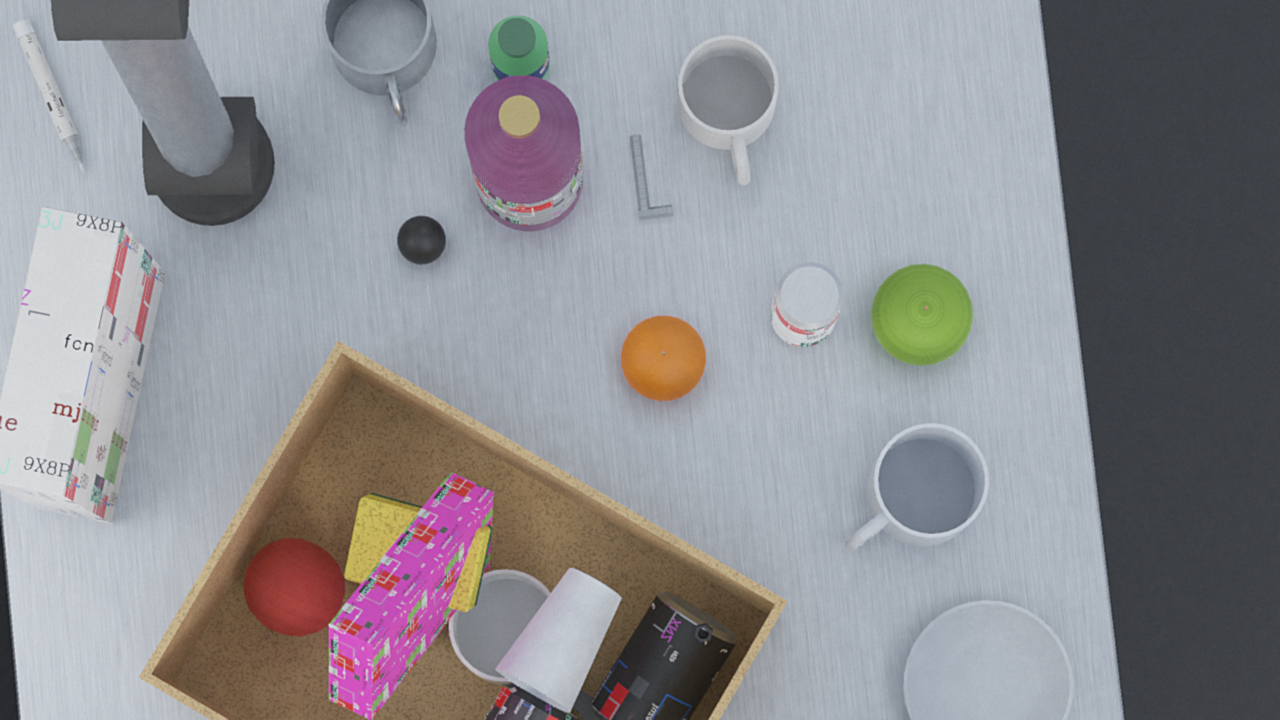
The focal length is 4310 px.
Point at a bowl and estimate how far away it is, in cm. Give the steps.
Position in the image: (988, 667)
Endpoints: (907, 660), (1068, 660)
Apparent span = 1068 - 907 = 161 px
Actual span ≈ 12.8 cm
Distance = focal length · actual span / apparent span = 4310 · 12.8 / 161 = 342.7 cm
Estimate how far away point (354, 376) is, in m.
3.486
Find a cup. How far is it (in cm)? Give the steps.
Position in the image: (561, 640)
Endpoints: (530, 693), (595, 579)
Apparent span = √((595 - 530)² + (693 - 579)²) = 131 px
Actual span ≈ 10.1 cm
Distance = focal length · actual span / apparent span = 4310 · 10.1 / 131 = 332.3 cm
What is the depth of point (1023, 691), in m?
3.458
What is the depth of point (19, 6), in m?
3.521
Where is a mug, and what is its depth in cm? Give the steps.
Position in the image: (924, 487)
Endpoints: (907, 543), (948, 426)
Apparent span = √((948 - 907)² + (543 - 426)²) = 124 px
Actual span ≈ 10.0 cm
Distance = focal length · actual span / apparent span = 4310 · 10.0 / 124 = 347.6 cm
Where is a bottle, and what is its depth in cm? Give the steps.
Position in the image: (518, 48)
Endpoints: (488, 47), (547, 46)
Apparent span = √((547 - 488)² + (47 - 46)²) = 59 px
Actual span ≈ 4.7 cm
Distance = focal length · actual span / apparent span = 4310 · 4.7 / 59 = 343.3 cm
